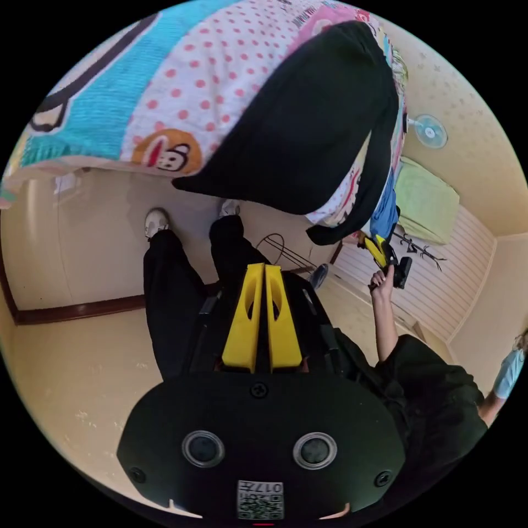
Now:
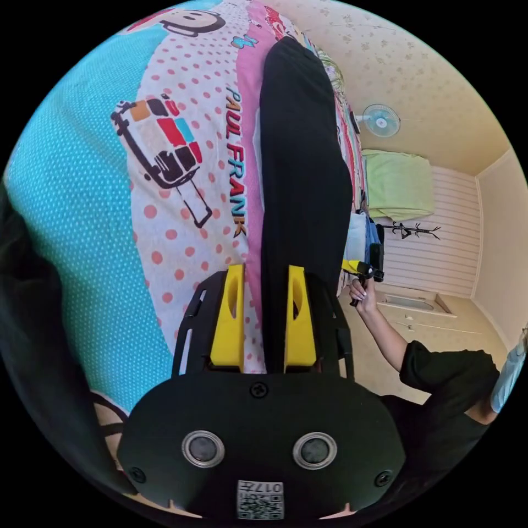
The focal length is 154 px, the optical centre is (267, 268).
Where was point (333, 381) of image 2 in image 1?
on the gripper
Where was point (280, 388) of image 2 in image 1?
on the gripper
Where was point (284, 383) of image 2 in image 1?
on the gripper
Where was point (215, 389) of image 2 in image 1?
on the gripper
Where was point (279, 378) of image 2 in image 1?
on the gripper
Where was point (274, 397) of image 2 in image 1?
on the gripper
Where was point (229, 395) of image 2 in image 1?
on the gripper
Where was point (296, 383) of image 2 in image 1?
on the gripper
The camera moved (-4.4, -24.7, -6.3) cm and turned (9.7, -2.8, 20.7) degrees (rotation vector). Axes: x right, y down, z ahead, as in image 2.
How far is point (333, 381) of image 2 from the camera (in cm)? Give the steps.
Same point in image 1: it moves with the camera, so can't triangulate
Estimated depth ≈ 4.7 cm
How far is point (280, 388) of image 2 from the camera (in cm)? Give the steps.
Same point in image 1: it moves with the camera, so can't triangulate
Estimated depth ≈ 4.7 cm
